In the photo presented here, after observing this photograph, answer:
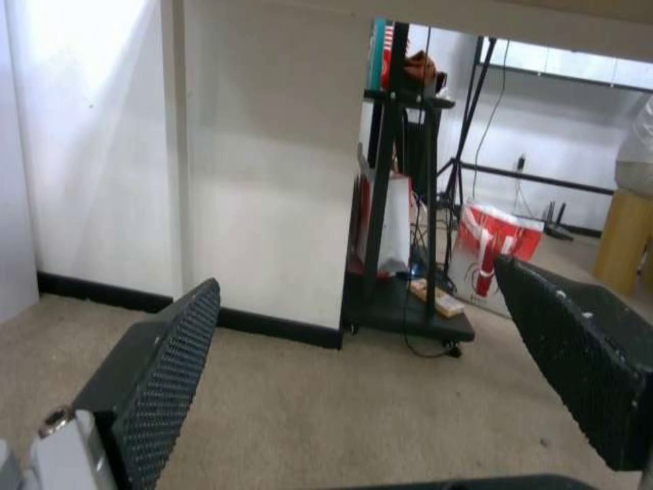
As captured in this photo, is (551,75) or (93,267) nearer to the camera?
(93,267)

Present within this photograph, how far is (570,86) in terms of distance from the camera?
104.09 inches

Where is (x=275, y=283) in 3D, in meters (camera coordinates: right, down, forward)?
(-0.144, 0.065, 0.934)

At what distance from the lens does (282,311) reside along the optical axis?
3.134 ft

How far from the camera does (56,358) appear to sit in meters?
0.779

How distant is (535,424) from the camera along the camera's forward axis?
2.760 ft

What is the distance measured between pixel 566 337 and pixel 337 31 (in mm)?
798

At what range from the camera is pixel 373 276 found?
3.396 ft

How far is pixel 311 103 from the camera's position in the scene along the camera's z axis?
81.2 centimetres

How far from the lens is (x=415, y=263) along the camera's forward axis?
1348 mm

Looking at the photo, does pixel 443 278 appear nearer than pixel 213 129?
No

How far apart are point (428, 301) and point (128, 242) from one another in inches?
35.64

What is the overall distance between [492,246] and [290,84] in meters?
0.918

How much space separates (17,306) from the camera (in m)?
0.882

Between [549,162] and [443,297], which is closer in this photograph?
[443,297]

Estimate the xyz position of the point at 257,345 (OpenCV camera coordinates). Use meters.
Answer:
(-0.195, 0.194, 0.928)

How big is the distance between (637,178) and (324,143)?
186.2 cm

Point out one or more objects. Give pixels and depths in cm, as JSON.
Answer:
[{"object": "black cart", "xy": [402, 205], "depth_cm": 110.4}]
